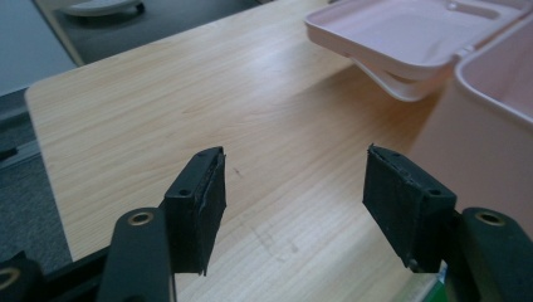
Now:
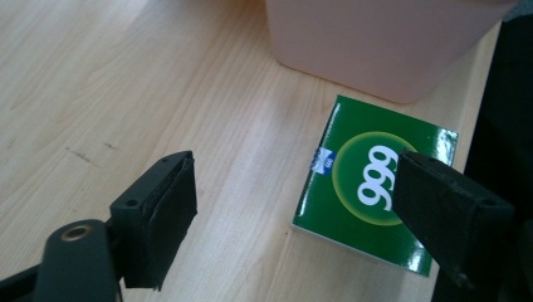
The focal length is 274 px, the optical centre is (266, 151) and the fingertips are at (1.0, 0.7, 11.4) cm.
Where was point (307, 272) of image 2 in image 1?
out of view
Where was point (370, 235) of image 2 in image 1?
out of view
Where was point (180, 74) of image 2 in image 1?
[315, 146]
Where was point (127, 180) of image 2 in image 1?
[240, 205]
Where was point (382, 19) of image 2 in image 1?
out of view
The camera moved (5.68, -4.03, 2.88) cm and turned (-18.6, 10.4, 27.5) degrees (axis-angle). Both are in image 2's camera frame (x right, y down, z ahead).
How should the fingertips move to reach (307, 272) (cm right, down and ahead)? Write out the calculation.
Same point in image 1: out of view, so can't triangulate
Depth ≈ 21.5 cm
Right of the camera = (x − centre x) × depth / focal length = (307 − 266) × 21.5 / 274 = 3.2 cm
Down from the camera = (y − centre y) × depth / focal length = (272 − 151) × 21.5 / 274 = 9.5 cm
Offset = (right, down, depth) − fingertips = (3.2, 9.5, 21.5) − (1.0, 0.7, 11.4) = (2.2, 8.8, 10.1) cm
Is that point where the fingertips would close? no
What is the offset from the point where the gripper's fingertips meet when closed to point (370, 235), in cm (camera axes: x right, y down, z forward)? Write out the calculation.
Same point in image 1: out of view, so can't triangulate
Depth ≈ 14.7 cm
Right of the camera = (x − centre x) × depth / focal length = (370 − 266) × 14.7 / 274 = 5.6 cm
Down from the camera = (y − centre y) × depth / focal length = (235 − 151) × 14.7 / 274 = 4.5 cm
Offset = (right, down, depth) − fingertips = (5.6, 4.5, 14.7) − (1.0, 0.7, 11.4) = (4.6, 3.8, 3.3) cm
Is that point where the fingertips would close? no
